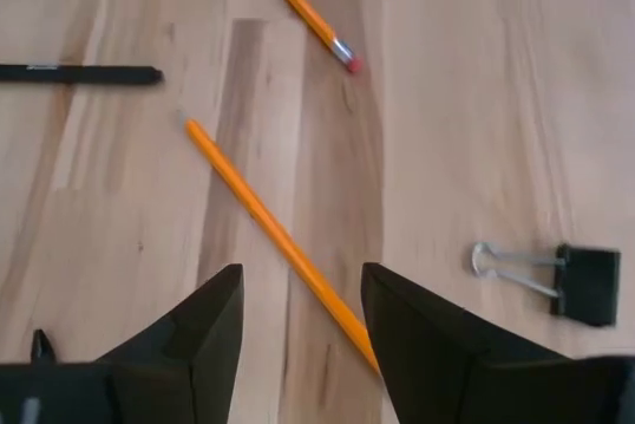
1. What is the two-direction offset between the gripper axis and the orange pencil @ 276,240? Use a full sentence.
The alignment correction needed for the orange pencil @ 276,240 in the end effector's frame is 0.8 cm to the left and 2.1 cm down.
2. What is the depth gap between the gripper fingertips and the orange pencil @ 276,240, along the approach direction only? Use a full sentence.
Counting only the direction the gripper points, the orange pencil @ 276,240 is ahead of the jaw tips by 6.9 cm.
